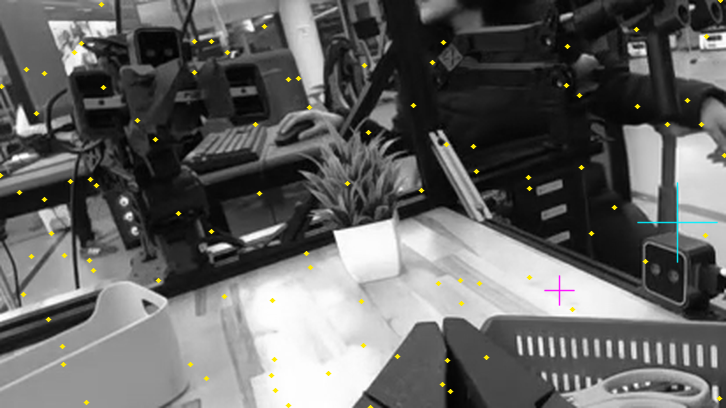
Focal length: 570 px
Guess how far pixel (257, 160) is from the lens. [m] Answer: 1.270 metres
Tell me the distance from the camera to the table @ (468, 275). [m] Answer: 0.587 metres
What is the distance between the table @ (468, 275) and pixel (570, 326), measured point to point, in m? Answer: 0.240 metres
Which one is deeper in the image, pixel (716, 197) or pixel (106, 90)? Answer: pixel (716, 197)
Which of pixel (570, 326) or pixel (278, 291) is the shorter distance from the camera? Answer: pixel (570, 326)
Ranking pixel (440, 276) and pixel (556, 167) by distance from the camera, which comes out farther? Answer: pixel (556, 167)
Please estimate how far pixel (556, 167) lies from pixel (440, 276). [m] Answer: 0.378 metres
